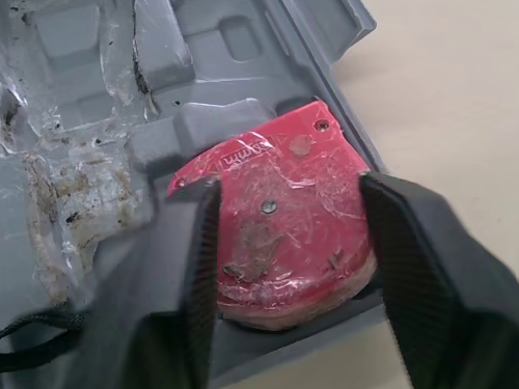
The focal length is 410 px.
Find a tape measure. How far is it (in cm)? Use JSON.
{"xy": [282, 245], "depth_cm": 10.9}
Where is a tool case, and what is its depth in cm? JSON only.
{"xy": [75, 33], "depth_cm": 17.4}
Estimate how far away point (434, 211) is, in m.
0.071
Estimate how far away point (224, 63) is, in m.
0.164
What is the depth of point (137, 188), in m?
0.138
